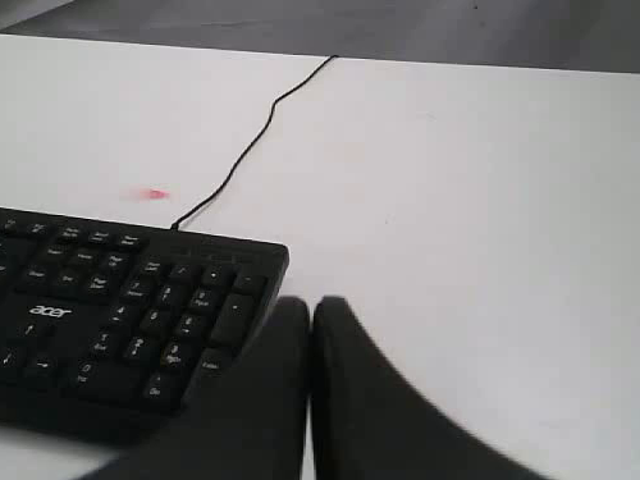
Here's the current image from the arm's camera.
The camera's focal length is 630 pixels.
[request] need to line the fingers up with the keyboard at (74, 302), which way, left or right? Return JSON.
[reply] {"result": "left"}
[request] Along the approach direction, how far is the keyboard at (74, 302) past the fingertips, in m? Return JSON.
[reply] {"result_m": 0.21}
